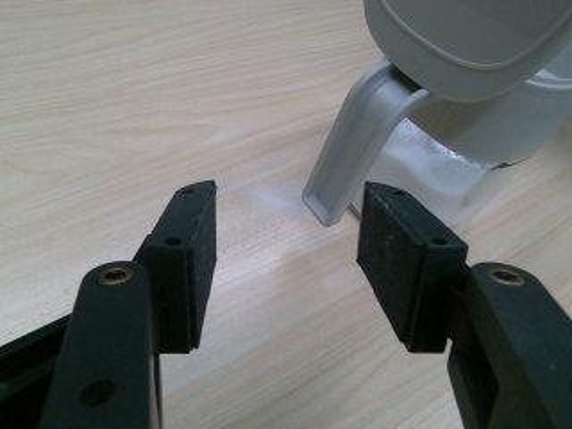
please estimate depth for the surface at 538,83
Report lengths in m.
=> 0.133 m.
Which one's nearer, the surface at 413,236 or the surface at 277,63?
=> The surface at 413,236.
Tell me whether the surface at 24,50 is closer to the camera than the surface at 401,320. (yes/no)
=> No.
As seen in the photo, which lies farther from the camera: the surface at 133,74 or the surface at 338,142?
=> The surface at 133,74.
How far are the surface at 401,320 and the surface at 277,63 from each other (m)?
=> 0.266 m.
